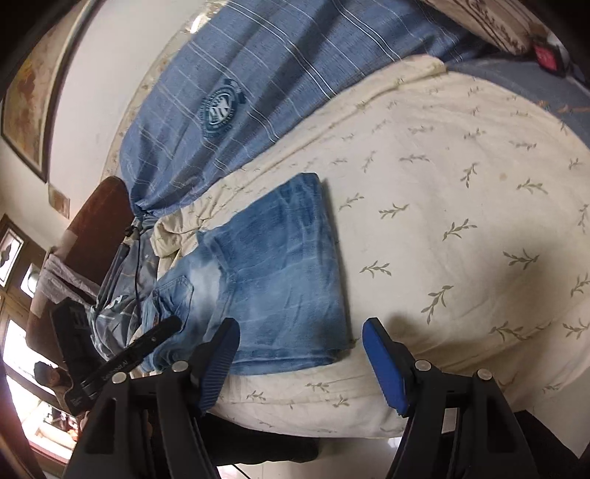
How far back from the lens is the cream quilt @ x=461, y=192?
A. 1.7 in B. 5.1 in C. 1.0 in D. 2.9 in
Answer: B
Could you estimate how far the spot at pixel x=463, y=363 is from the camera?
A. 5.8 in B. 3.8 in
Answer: B
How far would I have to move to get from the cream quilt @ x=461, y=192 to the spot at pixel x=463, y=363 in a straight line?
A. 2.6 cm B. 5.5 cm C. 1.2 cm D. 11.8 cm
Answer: D
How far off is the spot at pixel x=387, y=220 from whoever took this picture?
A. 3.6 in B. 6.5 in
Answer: B
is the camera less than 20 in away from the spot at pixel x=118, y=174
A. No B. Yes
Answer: A
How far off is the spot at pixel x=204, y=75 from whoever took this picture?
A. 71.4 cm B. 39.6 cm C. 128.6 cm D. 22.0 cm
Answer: B
